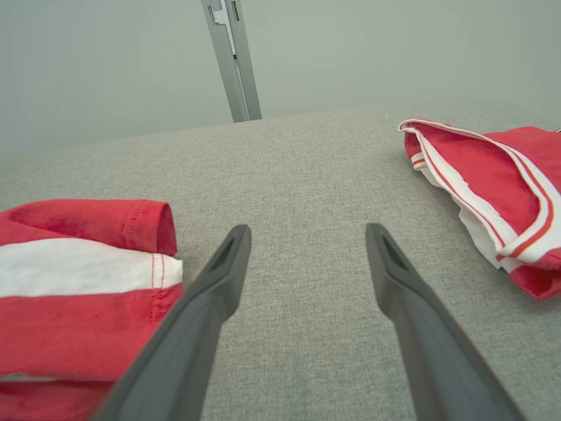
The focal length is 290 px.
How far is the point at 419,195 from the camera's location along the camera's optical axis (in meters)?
0.234

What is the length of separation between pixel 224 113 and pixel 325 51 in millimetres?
273

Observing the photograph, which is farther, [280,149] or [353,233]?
[280,149]

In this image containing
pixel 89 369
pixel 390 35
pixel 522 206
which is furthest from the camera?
pixel 390 35

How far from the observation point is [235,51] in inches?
24.95

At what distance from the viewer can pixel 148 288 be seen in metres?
0.165

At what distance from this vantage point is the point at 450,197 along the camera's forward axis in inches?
8.92

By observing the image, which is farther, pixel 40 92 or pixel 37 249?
pixel 40 92

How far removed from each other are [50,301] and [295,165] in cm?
21.5

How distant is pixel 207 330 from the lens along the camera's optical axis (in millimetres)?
74

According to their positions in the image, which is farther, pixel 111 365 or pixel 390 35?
pixel 390 35

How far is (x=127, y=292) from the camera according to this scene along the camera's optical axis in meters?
0.160

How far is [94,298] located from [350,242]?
0.157 metres

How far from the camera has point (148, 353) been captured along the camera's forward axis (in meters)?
0.064

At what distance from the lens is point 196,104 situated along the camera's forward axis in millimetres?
691

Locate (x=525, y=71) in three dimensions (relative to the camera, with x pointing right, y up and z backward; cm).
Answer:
(54.3, 31.1, -58.9)

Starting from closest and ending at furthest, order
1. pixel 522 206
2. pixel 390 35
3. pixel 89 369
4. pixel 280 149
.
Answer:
pixel 89 369, pixel 522 206, pixel 280 149, pixel 390 35

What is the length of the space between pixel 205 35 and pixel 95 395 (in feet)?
2.169

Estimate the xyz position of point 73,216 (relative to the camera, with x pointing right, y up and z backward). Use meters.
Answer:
(-0.120, -0.003, -0.171)

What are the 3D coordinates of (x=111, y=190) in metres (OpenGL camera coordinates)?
(-0.170, 0.020, -0.297)

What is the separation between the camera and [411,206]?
225mm

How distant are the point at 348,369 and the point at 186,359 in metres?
0.111

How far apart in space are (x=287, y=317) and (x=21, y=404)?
12.6 cm
